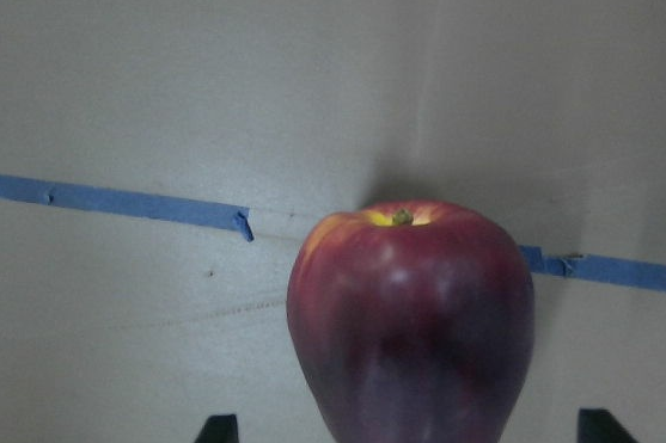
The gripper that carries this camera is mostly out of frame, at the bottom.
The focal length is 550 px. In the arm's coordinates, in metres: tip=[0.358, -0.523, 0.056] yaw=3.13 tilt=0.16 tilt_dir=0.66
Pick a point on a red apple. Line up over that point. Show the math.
Red apple: at (410, 295)
Going straight down, the gripper lands at: (405, 428)
Offset right in the picture: about 0.002 m
Offset up in the picture: about 0.043 m
Picture right, in the arm's axes = (cos(yaw), sin(yaw)) = (cos(3.13), sin(3.13)) = (-1.000, 0.012)
Picture up, in the arm's axes = (-sin(yaw), cos(yaw)) = (-0.012, -1.000)
Move = offset right * picture right + offset up * picture up = 0.002 * (-1.000, 0.012) + 0.043 * (-0.012, -1.000) = (-0.003, -0.043) m
Goal = tip + move = (0.358, -0.523) + (-0.003, -0.043) = (0.355, -0.566) m
Distance to move = sqrt((-0.003)^2 + (-0.043)^2) = 0.043 m
Lined up already (within 0.02 m)? 0.043 >= 0.02, so no
